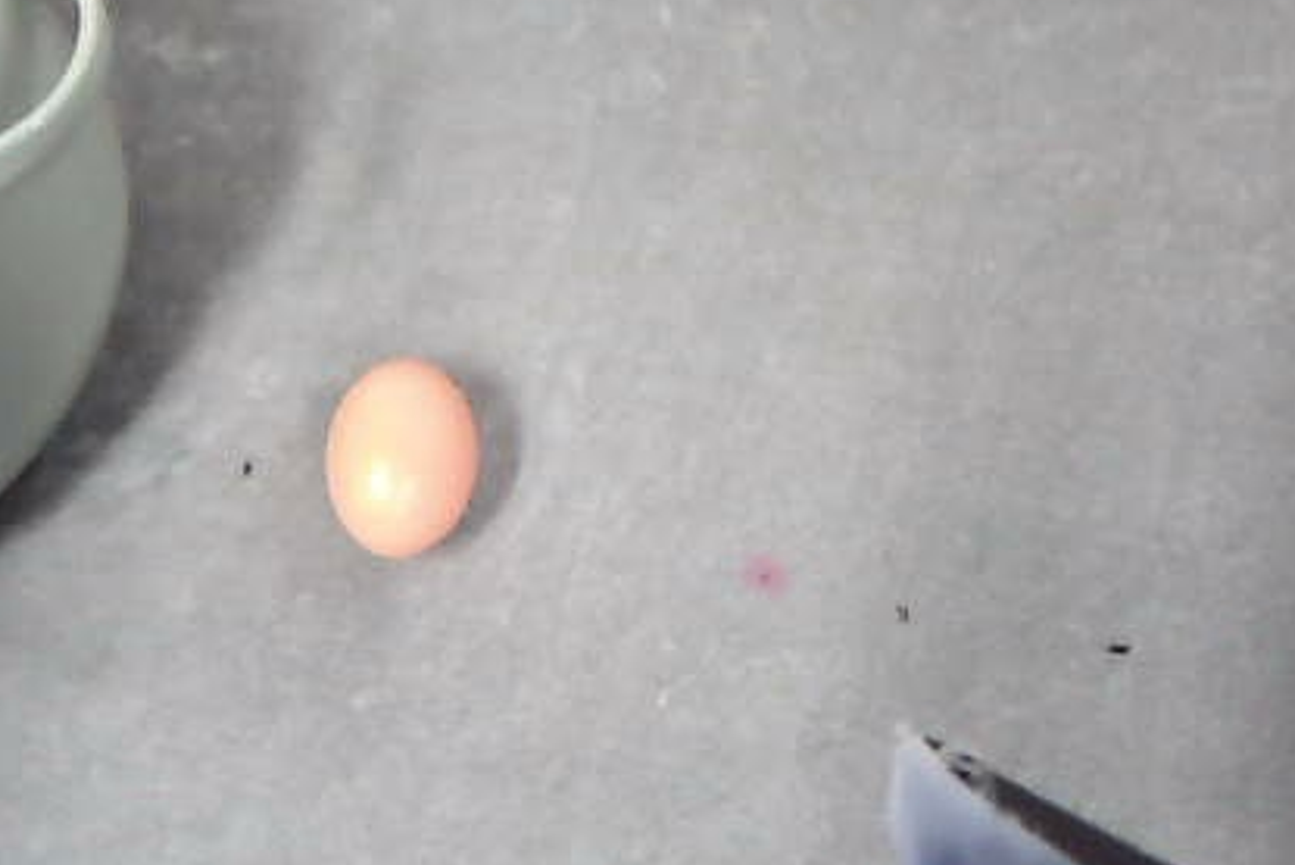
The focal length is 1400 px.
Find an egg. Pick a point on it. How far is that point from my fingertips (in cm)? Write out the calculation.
Where the fingertips would meet: pixel (445, 766), depth ~ 13.4 cm
Egg: pixel (404, 460), depth ~ 37.7 cm
Forward = object depth - fingertip depth = 37.7 - 13.4 = 24.3 cm
Right of the fingertips ~ -1.1 cm
Down from the fingertips ~ -3.5 cm
Straight-line distance = sqrt(forward**2 + right**2 + down**2) = sqrt(24.3**2 + (-1.1)**2 + (-3.5)**2) = 24.6 cm
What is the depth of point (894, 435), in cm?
39.2
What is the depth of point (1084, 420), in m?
0.383
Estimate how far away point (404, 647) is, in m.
0.395
